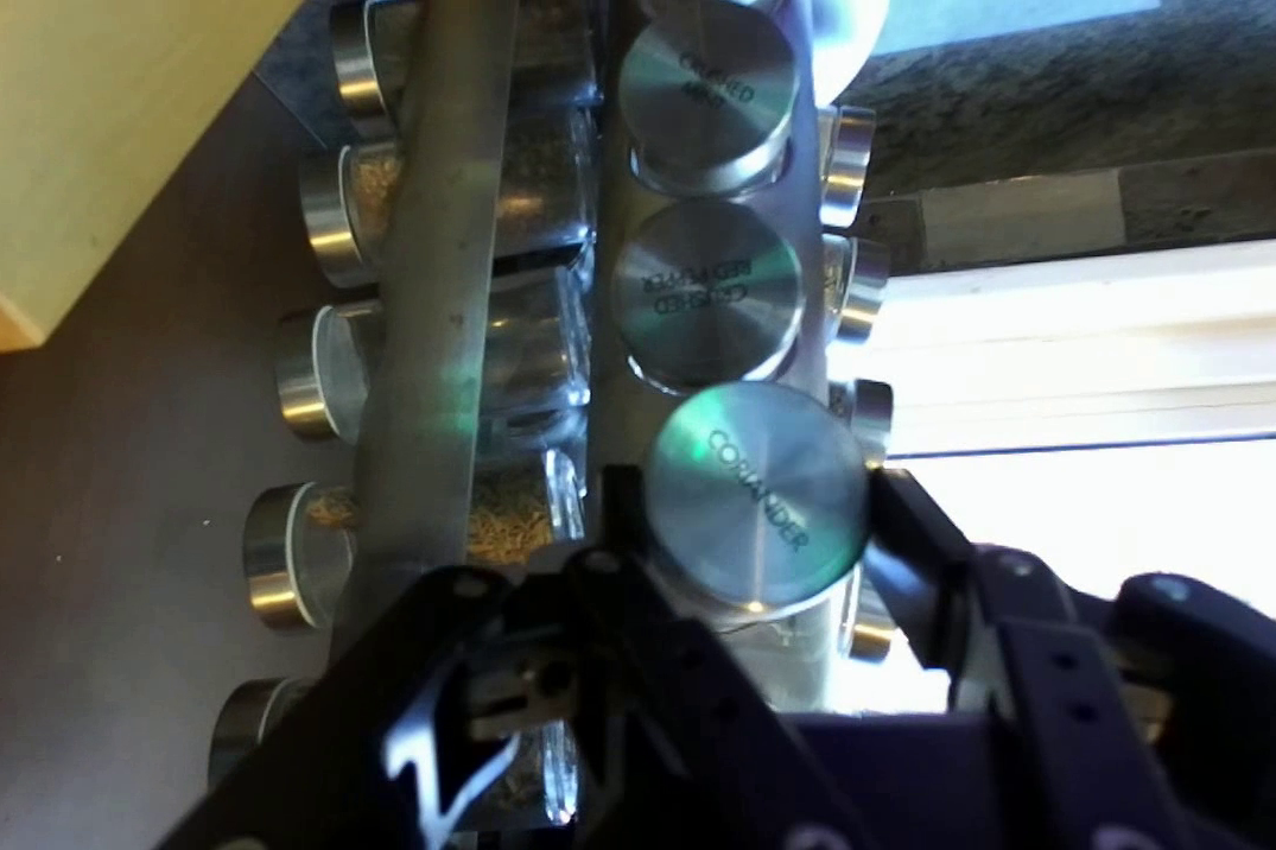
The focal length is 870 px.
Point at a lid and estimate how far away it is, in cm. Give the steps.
Location: (709, 291)
Opposite edges: (615, 312), (799, 272)
Apparent size = √((799 − 615)² + (312 − 272)²) = 188 px
Actual size ≈ 3.7 cm
Depth = focal length × actual size / apparent size = 870 × 3.7 / 188 = 17.1 cm
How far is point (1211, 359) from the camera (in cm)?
45.1
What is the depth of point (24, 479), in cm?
28.0
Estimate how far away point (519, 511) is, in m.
0.190
